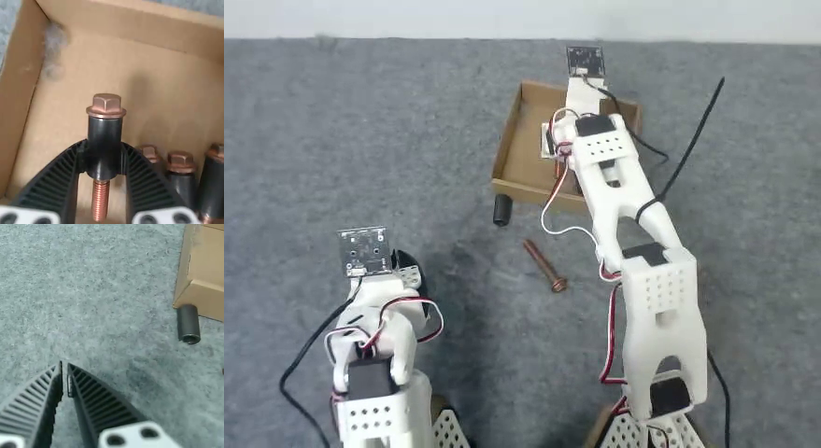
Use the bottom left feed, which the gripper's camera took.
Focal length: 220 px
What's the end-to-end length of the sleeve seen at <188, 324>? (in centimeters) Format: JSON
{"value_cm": 4.0}
